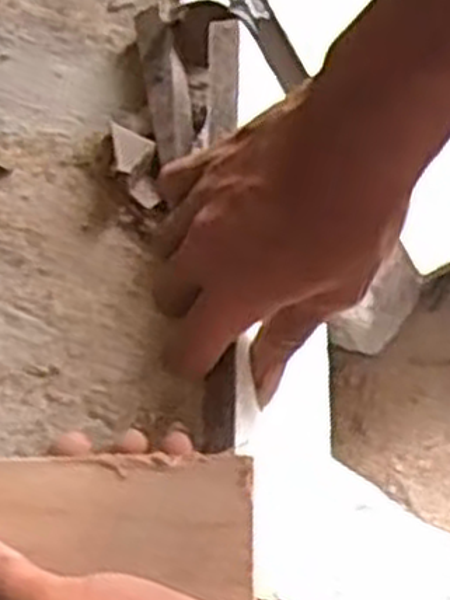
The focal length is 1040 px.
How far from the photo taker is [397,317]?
0.616m

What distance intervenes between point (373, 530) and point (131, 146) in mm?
283

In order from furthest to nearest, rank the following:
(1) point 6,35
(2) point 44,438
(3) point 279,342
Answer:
(1) point 6,35
(2) point 44,438
(3) point 279,342

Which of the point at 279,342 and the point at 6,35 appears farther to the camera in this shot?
the point at 6,35

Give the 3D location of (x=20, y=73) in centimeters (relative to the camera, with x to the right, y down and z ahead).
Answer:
(-14.2, -15.7, 72.2)

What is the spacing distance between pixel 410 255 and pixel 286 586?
18.3cm

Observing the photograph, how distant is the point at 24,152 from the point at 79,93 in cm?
5.5

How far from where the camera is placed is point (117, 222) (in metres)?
0.678

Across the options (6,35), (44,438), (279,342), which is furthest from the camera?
(6,35)

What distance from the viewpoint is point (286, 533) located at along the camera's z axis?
0.537 meters

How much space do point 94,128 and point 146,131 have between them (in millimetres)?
40

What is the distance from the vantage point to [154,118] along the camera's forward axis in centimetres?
67.9

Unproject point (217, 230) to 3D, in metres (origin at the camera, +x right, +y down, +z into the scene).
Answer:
(-0.003, -0.027, 0.399)

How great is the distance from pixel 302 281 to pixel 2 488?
13.2cm

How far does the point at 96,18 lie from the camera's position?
726 mm

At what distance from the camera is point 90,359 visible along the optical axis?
65.0 centimetres

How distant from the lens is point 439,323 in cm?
63.2

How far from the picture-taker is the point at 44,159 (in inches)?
27.45

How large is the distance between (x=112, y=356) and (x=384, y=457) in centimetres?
17.5

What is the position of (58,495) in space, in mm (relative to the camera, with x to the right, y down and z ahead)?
(-60, 70, 391)

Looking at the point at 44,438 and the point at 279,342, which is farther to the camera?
the point at 44,438

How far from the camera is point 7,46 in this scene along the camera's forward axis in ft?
2.396

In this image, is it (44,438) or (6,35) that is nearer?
(44,438)
